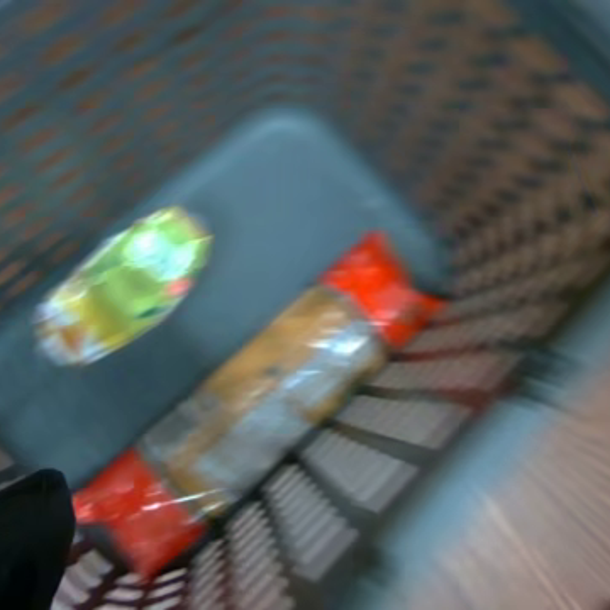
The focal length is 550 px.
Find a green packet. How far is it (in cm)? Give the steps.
Pixel: (126, 287)
Opposite edges: (51, 356), (197, 222)
Apparent size = √((197 - 51)² + (356 - 222)²) = 198 px
Actual size ≈ 13.9 cm
Depth = focal length × actual size / apparent size = 550 × 13.9 / 198 = 38.6 cm
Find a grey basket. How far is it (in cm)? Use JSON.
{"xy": [504, 129], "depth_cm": 34.0}
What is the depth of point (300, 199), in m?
0.477
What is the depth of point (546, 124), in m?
0.314
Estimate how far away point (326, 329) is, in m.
0.428
